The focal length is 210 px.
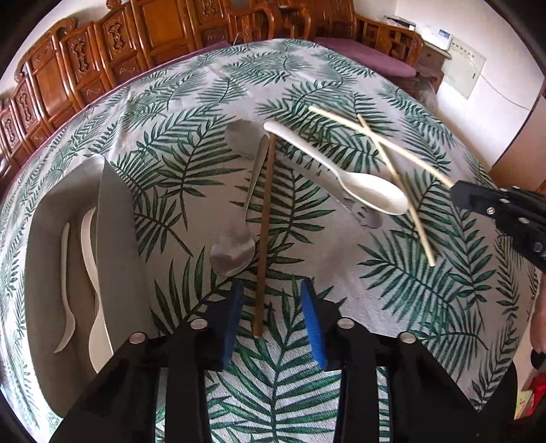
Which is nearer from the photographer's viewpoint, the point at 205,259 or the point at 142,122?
the point at 205,259

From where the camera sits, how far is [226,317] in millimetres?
84

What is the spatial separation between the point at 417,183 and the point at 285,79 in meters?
0.25

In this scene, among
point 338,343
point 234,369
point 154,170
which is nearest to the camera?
point 338,343

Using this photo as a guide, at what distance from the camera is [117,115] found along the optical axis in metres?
0.26

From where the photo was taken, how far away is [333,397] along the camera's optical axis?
10.0cm

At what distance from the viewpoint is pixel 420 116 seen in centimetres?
23.7

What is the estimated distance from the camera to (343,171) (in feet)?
0.57

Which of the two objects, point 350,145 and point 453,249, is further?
point 350,145

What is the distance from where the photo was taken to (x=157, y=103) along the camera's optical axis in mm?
252

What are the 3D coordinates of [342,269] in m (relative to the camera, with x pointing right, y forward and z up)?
(0.048, 0.139, -0.026)

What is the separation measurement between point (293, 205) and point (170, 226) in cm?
10.1

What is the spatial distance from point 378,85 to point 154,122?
1.229 feet

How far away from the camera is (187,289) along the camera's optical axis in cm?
13.4

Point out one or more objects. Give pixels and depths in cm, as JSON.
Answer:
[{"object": "grey tray", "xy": [116, 239], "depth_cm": 11.4}, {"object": "dark brown chopstick", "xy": [264, 235], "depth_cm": 15.0}, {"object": "metal spoon", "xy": [239, 239], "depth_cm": 15.0}, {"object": "white spoon", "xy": [362, 187], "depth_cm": 16.6}]

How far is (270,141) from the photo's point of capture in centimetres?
19.1

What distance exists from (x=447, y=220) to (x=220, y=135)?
0.25m

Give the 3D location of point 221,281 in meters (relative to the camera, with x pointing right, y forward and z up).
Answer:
(-0.034, 0.136, -0.034)
